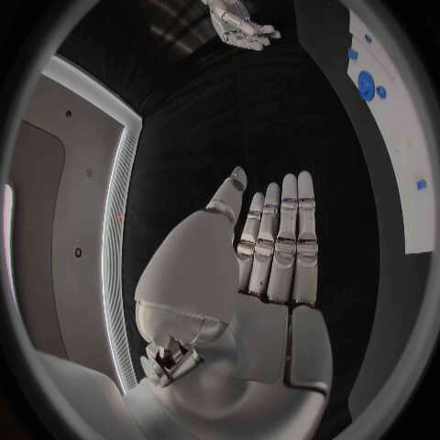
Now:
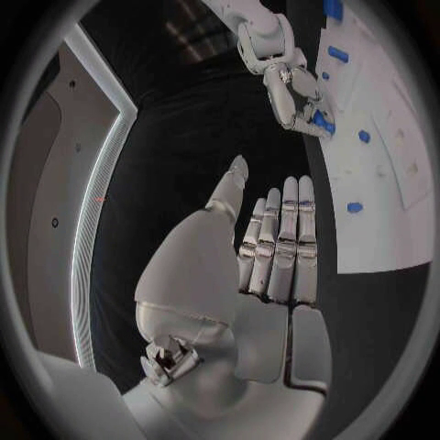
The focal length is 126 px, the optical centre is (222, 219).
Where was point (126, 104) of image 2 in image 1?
[129, 115]
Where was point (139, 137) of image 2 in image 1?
[149, 145]
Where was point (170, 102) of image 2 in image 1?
[174, 101]
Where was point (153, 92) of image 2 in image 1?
[154, 96]
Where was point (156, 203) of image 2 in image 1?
[178, 206]
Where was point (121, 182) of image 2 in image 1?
[138, 194]
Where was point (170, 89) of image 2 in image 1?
[171, 88]
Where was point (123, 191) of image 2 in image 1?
[142, 201]
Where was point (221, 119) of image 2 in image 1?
[232, 102]
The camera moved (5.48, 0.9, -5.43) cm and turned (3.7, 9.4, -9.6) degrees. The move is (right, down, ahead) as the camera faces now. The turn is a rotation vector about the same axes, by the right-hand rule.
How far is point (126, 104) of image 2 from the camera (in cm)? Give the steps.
Match in image 1: (129, 115)
Lens distortion: too large to triangulate
Depth by eye ≈ 101.5 cm
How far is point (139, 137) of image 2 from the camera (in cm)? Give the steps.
Match in image 1: (149, 145)
Lens distortion: too large to triangulate
Depth by eye ≈ 106.7 cm
